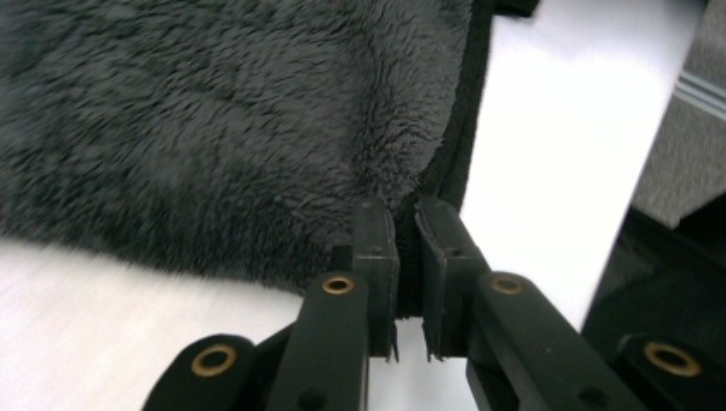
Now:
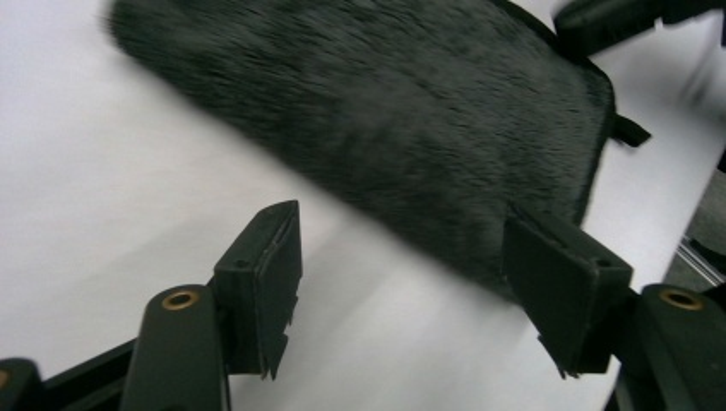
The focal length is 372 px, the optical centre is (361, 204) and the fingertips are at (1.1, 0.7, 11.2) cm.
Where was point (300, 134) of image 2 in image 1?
[99, 239]
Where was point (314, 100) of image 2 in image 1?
[97, 183]
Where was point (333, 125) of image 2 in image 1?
[130, 207]
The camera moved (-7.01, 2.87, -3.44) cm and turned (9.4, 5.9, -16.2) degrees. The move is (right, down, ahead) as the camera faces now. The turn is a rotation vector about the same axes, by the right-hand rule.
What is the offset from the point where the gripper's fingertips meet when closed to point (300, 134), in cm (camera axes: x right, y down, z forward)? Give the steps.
Match in image 1: (99, 239)
Lens distortion: small
Without the rotation = (99, 239) rotated by (-9.4, -5.9, 16.2) degrees = (25, 218)
Parallax in x = 25 - 300 = -275 px
Pixels from centre = 25 - 361 = -336 px
Depth = (focal length * move right - pixels from centre * move ahead) / parallax = (372 * (-7.01) - (-336) * (-3.44)) / (-275) = (-2607.72 - 1155.84) / (-275) = -3763.56 / (-275) = 13.7 cm
Right of the camera = (x - centre x) * depth / focal length = (300 - 361) * 13.7 / 372 = -2.2 cm
Down from the camera = (y - centre y) * depth / focal length = (134 - 204) * 13.7 / 372 = -2.6 cm
Offset = (right, down, depth) - fingertips = (-2.2, -2.6, 13.7) - (1.1, 0.7, 11.2) = (-3.3, -3.3, 2.5) cm
Would closing now pinch that exact spot? no
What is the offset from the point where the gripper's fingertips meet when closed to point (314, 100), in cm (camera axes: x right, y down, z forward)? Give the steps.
Match in image 1: (97, 183)
Lens distortion: small
Without the rotation = (97, 183) rotated by (-9.4, -5.9, 16.2) degrees = (48, 160)
Parallax in x = 48 - 314 = -266 px
Pixels from centre = 48 - 361 = -313 px
Depth = (focal length * move right - pixels from centre * move ahead) / parallax = (372 * (-7.01) - (-313) * (-3.44)) / (-266) = (-2607.72 - 1076.72) / (-266) = -3684.44 / (-266) = 13.9 cm
Right of the camera = (x - centre x) * depth / focal length = (314 - 361) * 13.9 / 372 = -1.8 cm
Down from the camera = (y - centre y) * depth / focal length = (100 - 204) * 13.9 / 372 = -3.9 cm
Offset = (right, down, depth) - fingertips = (-1.8, -3.9, 13.9) - (1.1, 0.7, 11.2) = (-2.9, -4.6, 2.7) cm
Would closing now pinch that exact spot? no
